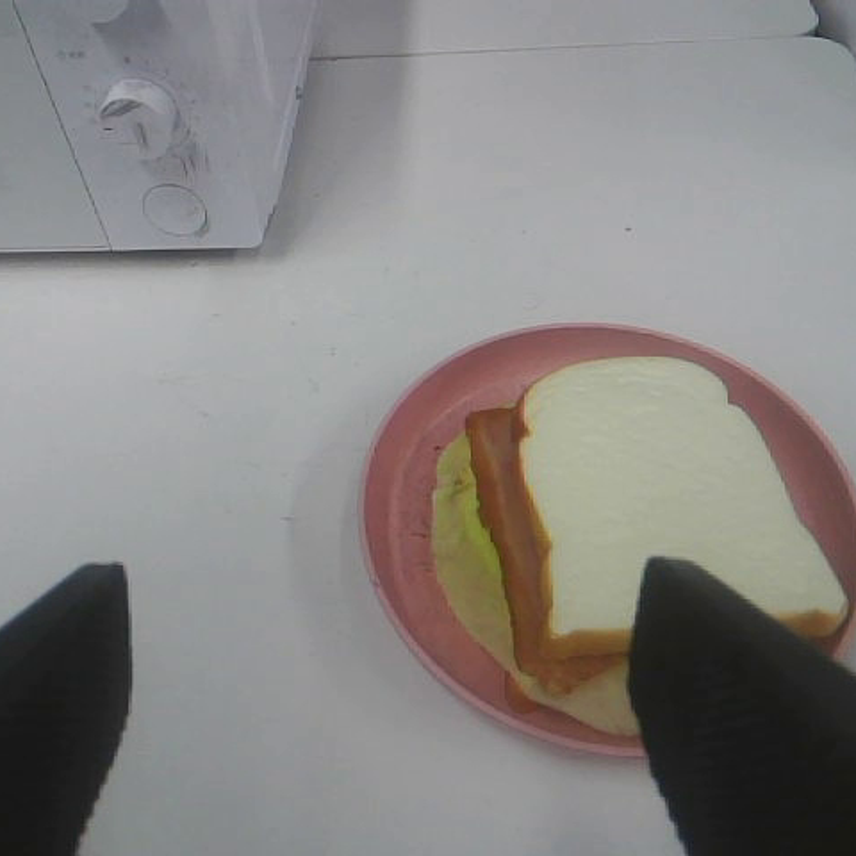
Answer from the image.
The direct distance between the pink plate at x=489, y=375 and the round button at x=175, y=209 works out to 21 centimeters.
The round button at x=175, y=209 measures 4 centimeters across.
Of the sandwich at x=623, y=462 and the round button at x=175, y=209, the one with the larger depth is the round button.
